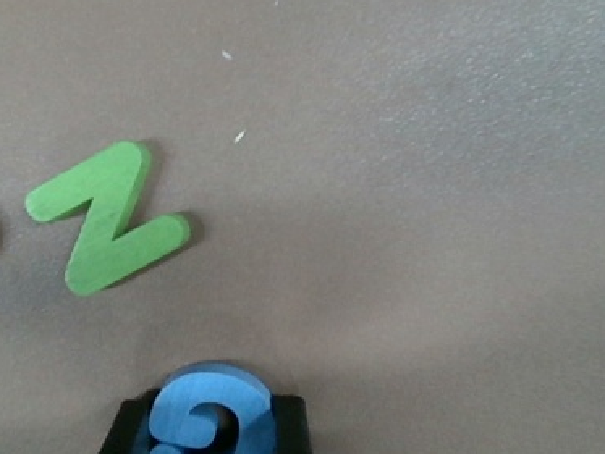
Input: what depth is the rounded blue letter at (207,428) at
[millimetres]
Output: 151
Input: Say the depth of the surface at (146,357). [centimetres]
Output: 16.0
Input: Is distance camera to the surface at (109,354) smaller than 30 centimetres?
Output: yes
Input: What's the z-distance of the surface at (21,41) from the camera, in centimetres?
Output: 15.3
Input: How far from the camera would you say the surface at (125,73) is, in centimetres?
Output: 15.4
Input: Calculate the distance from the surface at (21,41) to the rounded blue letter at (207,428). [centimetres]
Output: 10.8
